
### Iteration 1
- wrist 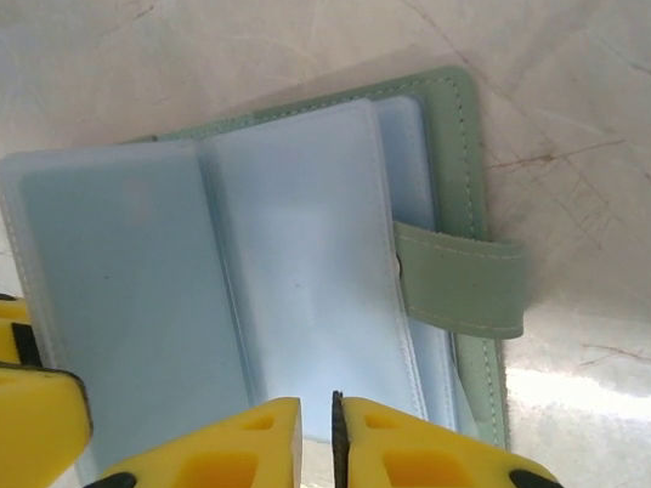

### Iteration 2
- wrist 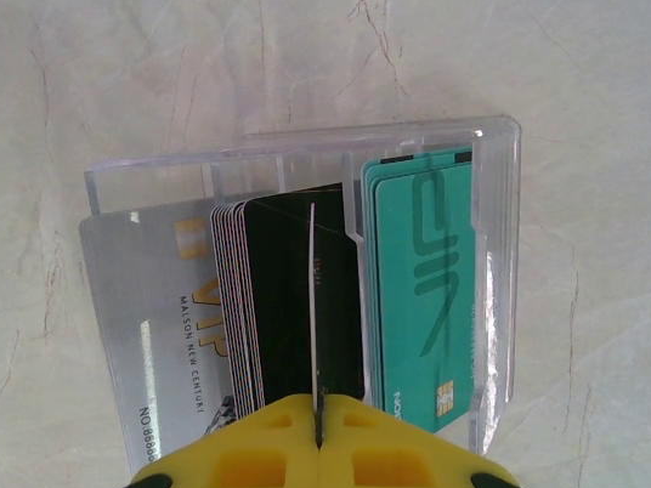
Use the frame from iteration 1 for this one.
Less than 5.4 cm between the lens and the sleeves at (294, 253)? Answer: nope
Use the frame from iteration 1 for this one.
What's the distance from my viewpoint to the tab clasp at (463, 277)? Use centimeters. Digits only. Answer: 10.6
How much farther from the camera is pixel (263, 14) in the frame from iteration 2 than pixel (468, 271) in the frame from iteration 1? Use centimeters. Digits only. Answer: 5.9
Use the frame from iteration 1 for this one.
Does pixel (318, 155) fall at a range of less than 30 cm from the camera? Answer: yep
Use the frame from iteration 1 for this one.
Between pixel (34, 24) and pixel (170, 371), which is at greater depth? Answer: pixel (34, 24)
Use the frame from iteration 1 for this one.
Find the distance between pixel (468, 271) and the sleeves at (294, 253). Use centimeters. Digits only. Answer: 4.6
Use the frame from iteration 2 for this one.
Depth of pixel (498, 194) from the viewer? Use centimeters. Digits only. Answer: 16.0
